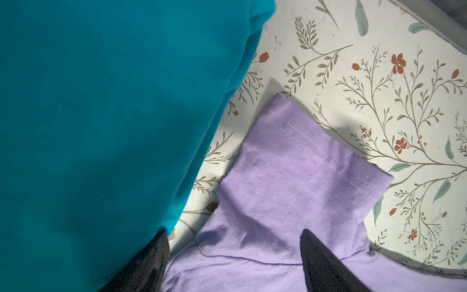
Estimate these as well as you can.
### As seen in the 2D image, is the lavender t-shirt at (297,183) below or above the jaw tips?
Above.

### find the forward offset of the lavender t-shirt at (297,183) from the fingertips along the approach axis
5.5 centimetres.

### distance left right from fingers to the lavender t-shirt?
5.9 centimetres to the right.

